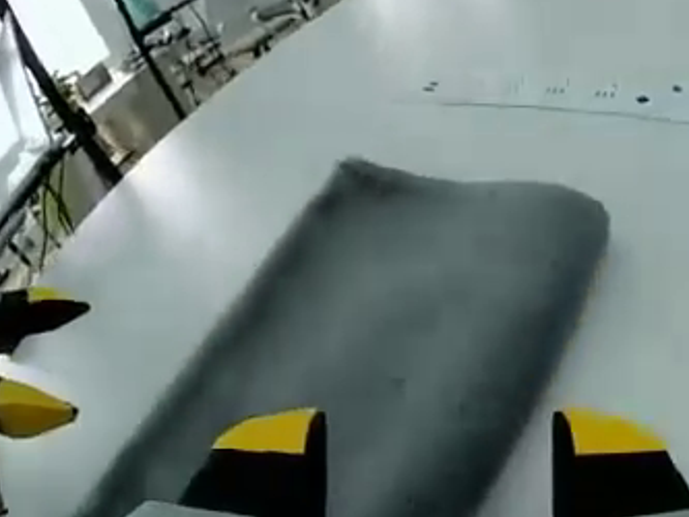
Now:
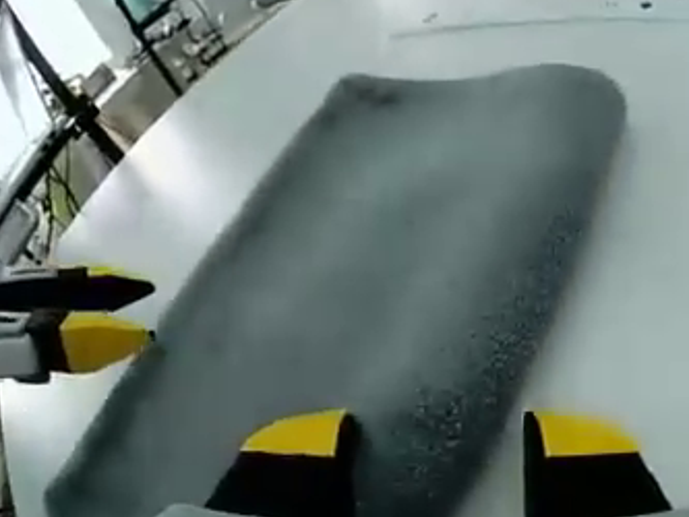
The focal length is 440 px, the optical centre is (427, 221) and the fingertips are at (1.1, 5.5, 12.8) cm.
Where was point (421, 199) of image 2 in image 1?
[414, 310]
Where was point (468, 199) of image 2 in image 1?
[458, 317]
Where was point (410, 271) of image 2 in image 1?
[396, 384]
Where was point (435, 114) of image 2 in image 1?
[432, 215]
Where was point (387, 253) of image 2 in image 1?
[376, 361]
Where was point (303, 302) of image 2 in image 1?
[299, 391]
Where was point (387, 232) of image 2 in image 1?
[382, 340]
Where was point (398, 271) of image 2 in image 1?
[385, 382]
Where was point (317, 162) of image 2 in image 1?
[316, 251]
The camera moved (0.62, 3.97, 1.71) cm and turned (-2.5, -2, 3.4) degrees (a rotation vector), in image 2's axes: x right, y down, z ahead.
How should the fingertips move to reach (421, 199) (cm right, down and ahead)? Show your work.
Same point in image 1: (414, 310)
Lens distortion: small
Corrected for the turn = (414, 310) rotated by (2.5, 2, -3.4) degrees = (434, 290)
Parallax in y = 290 - 199 = 91 px
Pixels from centre = 290 - 221 = 69 px
Depth = (focal length * move down - pixels from centre * move ahead) / parallax = (440 * 3.97 - 69 * 1.71) / 91 = (1746.8 - 117.99) / 91 = 1628.81 / 91 = 17.9 cm
Right of the camera = (x - centre x) * depth / focal length = (421 - 427) * 17.9 / 440 = -0.2 cm
Down from the camera = (y - centre y) * depth / focal length = (199 - 221) * 17.9 / 440 = -0.9 cm
Offset = (right, down, depth) - fingertips = (-0.2, -0.9, 17.9) - (1.1, 5.5, 12.8) = (-1.3, -6.4, 5.1) cm
Between the fingers? no
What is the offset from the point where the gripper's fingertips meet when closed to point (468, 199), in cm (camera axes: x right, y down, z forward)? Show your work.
Same point in image 1: (458, 317)
Lens distortion: small
Corrected for the turn = (458, 317) rotated by (2.5, 2, -3.4) degrees = (478, 295)
Parallax in y = 295 - 199 = 96 px
Pixels from centre = 295 - 221 = 74 px
Depth = (focal length * move down - pixels from centre * move ahead) / parallax = (440 * 3.97 - 74 * 1.71) / 96 = (1746.8 - 126.54) / 96 = 1620.26 / 96 = 16.9 cm
Right of the camera = (x - centre x) * depth / focal length = (468 - 427) * 16.9 / 440 = 1.6 cm
Down from the camera = (y - centre y) * depth / focal length = (199 - 221) * 16.9 / 440 = -0.8 cm
Offset = (right, down, depth) - fingertips = (1.6, -0.8, 16.9) - (1.1, 5.5, 12.8) = (0.5, -6.3, 4.1) cm
Between the fingers? no
